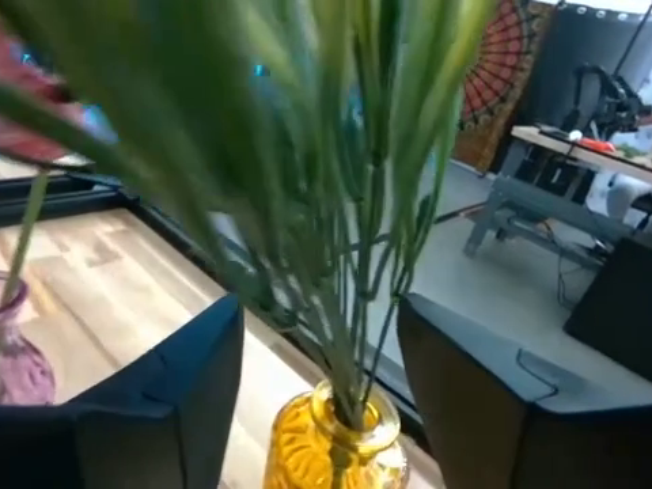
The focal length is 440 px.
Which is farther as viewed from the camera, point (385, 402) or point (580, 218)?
point (580, 218)

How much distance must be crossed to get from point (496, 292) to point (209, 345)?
2.567 m

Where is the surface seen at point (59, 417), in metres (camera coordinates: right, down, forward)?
(-0.021, 0.014, 0.033)

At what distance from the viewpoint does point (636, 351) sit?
2.103m

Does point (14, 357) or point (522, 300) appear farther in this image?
point (522, 300)

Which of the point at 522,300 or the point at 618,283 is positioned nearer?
the point at 618,283

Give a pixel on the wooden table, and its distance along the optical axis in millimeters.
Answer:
(116, 265), 425 millimeters

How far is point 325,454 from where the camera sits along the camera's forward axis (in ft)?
0.702

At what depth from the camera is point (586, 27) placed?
3089 millimetres

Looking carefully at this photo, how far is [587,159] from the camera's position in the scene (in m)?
2.337

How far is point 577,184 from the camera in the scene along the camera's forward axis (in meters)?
2.758

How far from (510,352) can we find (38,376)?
0.253m

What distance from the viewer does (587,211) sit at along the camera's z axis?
2505 mm

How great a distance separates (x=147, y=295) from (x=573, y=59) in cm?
361.4

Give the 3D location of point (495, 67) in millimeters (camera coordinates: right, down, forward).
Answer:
(1421, -1501, 3831)

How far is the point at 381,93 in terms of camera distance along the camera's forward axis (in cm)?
10.2

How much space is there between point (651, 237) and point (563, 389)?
8.286 ft

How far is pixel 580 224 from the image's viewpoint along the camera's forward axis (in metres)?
2.513
